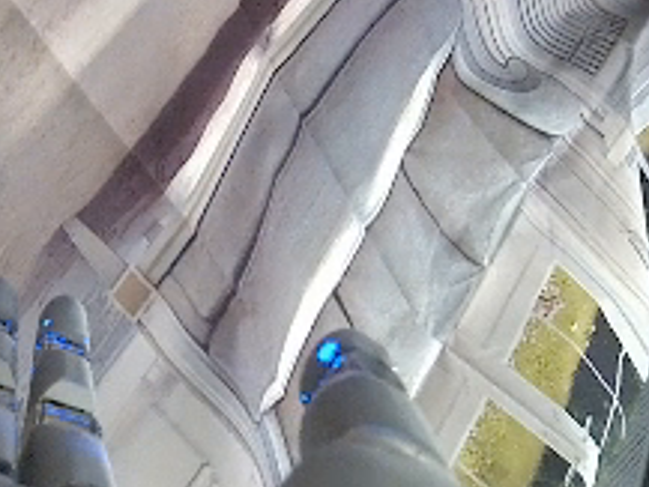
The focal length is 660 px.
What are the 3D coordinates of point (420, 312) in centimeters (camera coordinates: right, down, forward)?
(8.8, 6.8, 76.5)

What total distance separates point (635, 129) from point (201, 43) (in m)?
0.672

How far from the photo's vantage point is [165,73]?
18.74 inches

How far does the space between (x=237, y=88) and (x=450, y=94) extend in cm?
38.3

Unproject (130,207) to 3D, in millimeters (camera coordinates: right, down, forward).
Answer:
(-123, -23, 421)

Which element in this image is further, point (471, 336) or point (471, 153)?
point (471, 153)

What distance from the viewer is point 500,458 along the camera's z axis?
2.422 feet

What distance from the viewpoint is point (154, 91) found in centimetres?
46.1

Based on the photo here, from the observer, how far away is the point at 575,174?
37.12 inches

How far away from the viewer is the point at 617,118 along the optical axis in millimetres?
989

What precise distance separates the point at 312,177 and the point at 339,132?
7.7 cm

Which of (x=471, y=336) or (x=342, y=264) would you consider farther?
(x=471, y=336)

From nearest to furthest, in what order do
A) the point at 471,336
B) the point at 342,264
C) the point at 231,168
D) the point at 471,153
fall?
the point at 231,168
the point at 342,264
the point at 471,336
the point at 471,153

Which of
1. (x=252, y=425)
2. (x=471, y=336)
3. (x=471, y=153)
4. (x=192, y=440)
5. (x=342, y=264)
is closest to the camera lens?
(x=192, y=440)

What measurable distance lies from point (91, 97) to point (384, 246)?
39.1 cm

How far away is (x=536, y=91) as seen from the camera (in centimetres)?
95.1

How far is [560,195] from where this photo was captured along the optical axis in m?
0.928

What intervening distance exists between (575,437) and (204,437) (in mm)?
478

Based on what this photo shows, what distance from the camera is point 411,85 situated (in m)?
0.813

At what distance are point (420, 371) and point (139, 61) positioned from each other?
430 millimetres

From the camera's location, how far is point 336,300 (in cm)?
66.2

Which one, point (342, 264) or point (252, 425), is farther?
point (342, 264)

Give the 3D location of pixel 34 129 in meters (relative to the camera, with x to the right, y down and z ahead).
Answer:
(-0.172, -0.067, 0.379)
